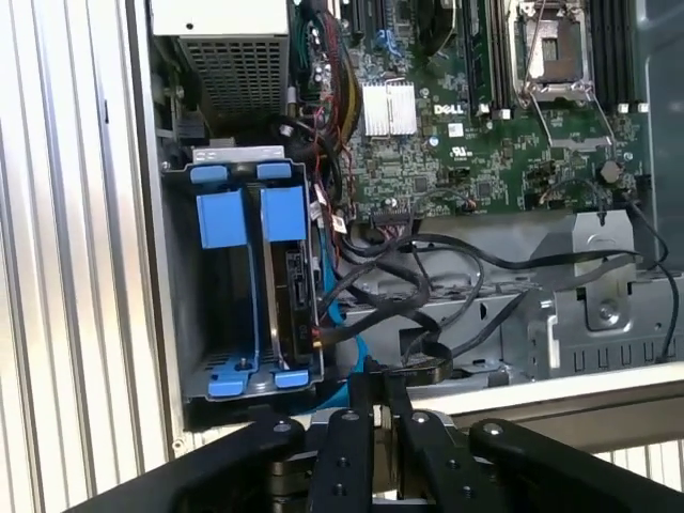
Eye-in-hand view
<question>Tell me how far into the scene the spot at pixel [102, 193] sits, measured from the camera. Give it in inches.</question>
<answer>Close to 13.5 in.</answer>
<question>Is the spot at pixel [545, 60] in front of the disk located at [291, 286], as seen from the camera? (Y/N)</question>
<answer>N</answer>
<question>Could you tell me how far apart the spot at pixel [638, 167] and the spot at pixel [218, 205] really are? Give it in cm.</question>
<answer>Straight line: 39.2 cm.</answer>
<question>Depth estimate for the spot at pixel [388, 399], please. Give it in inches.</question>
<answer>Close to 5.1 in.</answer>
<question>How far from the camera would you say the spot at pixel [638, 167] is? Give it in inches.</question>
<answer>About 15.5 in.</answer>
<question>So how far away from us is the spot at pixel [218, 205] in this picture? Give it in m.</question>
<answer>About 0.206 m from the camera.</answer>
